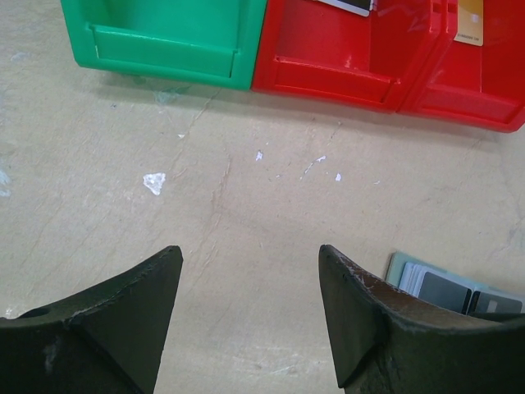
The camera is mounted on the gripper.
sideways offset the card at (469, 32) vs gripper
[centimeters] About 21.2 cm to the right, I think.
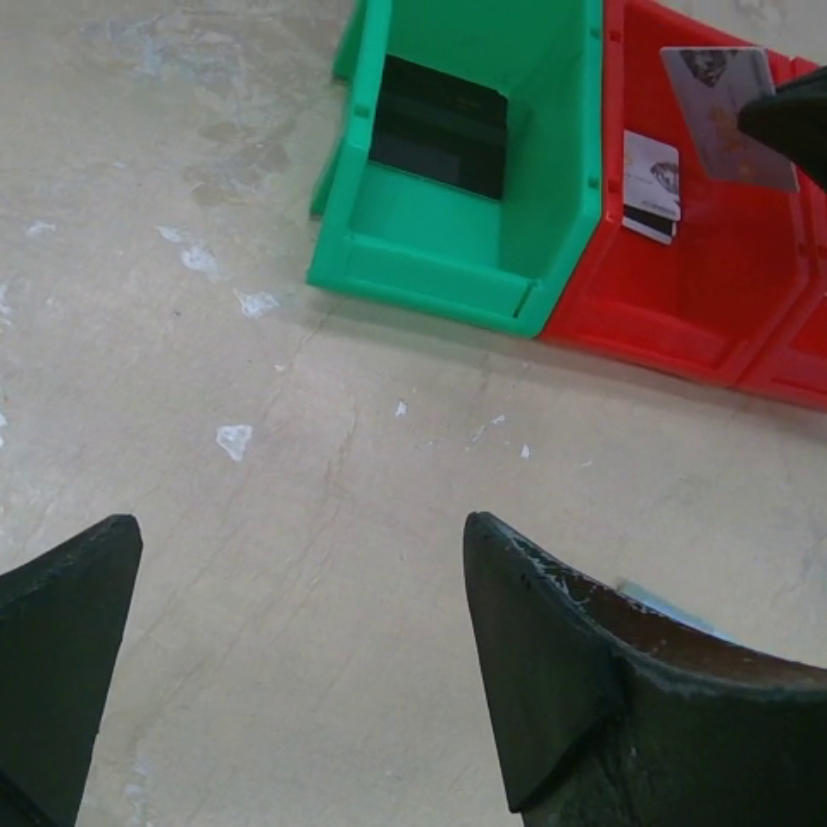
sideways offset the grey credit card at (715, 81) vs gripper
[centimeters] About 18.3 cm to the right, I think.
